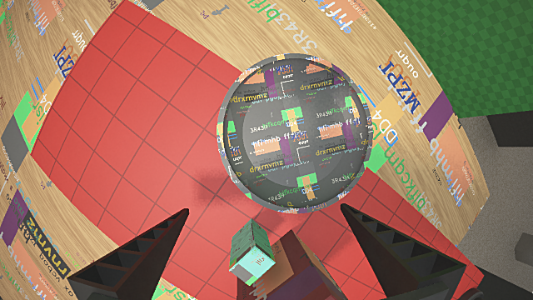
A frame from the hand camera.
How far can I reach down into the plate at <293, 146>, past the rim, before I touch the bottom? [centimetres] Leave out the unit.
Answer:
1.4
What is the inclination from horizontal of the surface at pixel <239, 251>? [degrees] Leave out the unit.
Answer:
90
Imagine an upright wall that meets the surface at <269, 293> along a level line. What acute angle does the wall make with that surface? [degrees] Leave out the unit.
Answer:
0
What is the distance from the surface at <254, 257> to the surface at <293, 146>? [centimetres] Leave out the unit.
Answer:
10.0
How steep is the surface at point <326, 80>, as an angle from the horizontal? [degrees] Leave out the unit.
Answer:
35
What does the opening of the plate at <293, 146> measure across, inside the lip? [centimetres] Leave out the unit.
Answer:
12.6
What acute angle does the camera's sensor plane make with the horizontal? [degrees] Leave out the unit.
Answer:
6
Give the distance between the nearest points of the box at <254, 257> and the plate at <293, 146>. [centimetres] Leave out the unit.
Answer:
1.8
